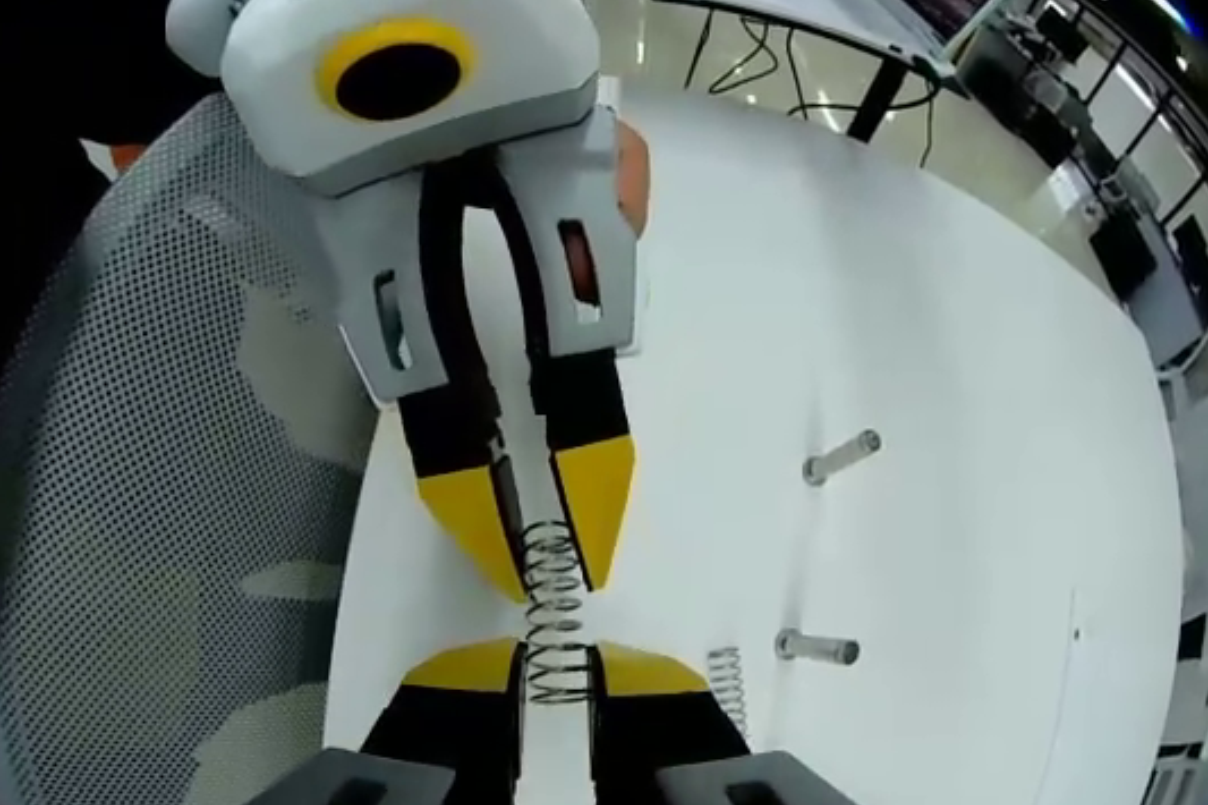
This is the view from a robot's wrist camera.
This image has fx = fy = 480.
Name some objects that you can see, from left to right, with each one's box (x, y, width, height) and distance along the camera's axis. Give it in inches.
1. metal cylinder: [775, 628, 86, 39]; 8.1 in
2. metal cylinder: [802, 429, 80, 59]; 9.3 in

